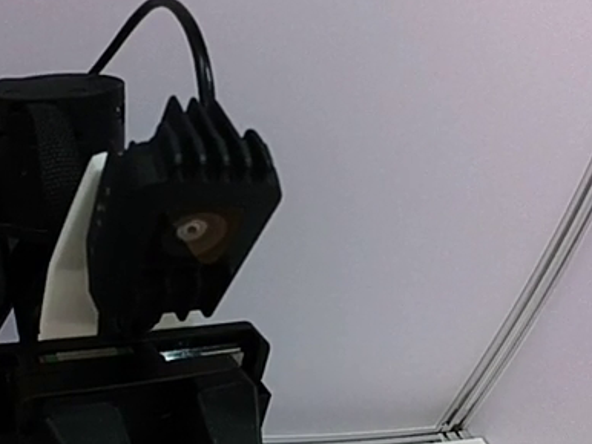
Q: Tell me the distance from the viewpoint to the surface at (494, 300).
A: 72.9 centimeters
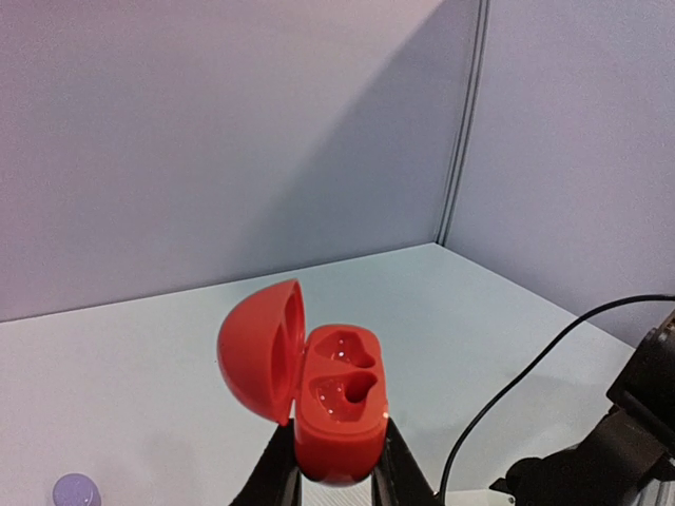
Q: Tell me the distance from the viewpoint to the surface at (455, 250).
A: 106.3 centimeters
